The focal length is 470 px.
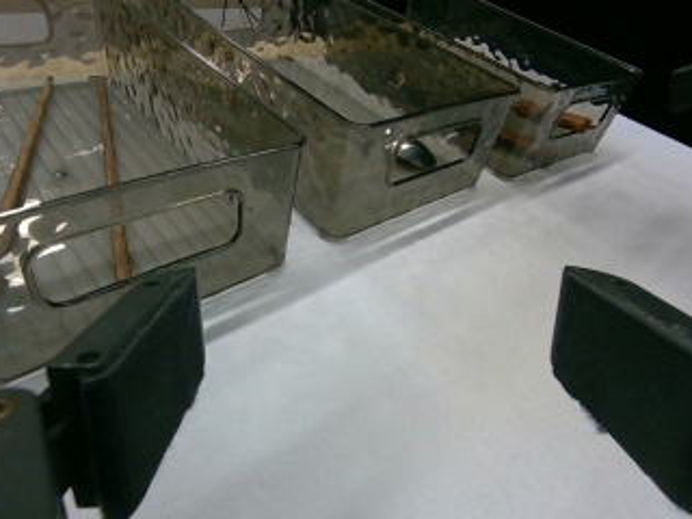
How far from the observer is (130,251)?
0.242 metres

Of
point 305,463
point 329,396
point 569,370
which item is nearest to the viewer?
point 569,370

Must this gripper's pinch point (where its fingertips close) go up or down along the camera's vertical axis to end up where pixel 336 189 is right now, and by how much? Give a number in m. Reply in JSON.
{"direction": "up", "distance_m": 0.046}

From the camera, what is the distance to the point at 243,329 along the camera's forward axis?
0.221 m

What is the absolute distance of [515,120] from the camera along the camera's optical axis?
0.354 meters

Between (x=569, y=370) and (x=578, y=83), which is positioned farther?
(x=578, y=83)

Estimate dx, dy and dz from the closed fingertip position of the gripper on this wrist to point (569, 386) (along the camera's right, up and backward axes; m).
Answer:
(0.034, -0.017, 0.024)

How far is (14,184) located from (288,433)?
20.8 cm

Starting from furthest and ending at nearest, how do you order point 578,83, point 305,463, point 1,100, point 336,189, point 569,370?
point 578,83
point 1,100
point 336,189
point 305,463
point 569,370

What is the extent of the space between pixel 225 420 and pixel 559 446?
0.143m

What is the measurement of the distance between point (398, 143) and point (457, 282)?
0.283ft

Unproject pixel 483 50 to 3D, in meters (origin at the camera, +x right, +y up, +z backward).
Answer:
(0.151, 0.230, -0.517)

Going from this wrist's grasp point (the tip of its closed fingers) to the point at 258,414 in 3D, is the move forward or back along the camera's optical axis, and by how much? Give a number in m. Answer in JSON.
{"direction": "forward", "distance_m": 0.077}

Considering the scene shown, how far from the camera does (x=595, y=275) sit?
0.088 meters

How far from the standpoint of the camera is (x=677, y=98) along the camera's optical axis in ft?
0.964

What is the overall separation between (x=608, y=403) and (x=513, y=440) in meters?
0.137

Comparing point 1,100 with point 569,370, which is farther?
point 1,100

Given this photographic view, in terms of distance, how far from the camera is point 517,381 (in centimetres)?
22.8

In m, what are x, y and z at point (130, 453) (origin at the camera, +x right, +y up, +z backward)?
(-0.032, -0.028, -0.068)

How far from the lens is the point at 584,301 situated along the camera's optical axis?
0.085 m

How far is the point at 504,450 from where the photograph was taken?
0.650 ft

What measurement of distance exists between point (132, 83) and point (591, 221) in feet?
1.167

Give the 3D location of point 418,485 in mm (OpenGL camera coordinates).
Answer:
(28, -87, -180)

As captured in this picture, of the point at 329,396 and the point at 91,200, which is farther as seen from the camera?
the point at 329,396

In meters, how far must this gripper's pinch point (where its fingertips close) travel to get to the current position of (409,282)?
0.156

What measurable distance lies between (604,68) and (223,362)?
1.369ft

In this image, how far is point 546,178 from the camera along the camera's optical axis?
1.295 feet
